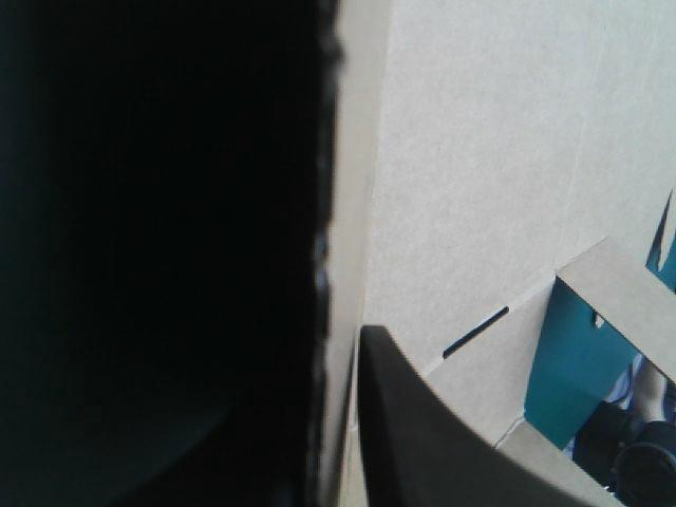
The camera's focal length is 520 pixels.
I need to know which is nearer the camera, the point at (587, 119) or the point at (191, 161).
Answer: the point at (191, 161)
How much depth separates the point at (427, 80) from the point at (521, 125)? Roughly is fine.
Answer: 6 cm
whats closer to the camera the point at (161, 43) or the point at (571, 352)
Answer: the point at (161, 43)
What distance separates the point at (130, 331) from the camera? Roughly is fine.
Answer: 11 cm
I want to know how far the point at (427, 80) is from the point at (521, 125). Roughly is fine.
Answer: 8 cm
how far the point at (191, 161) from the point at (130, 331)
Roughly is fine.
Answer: 4 cm
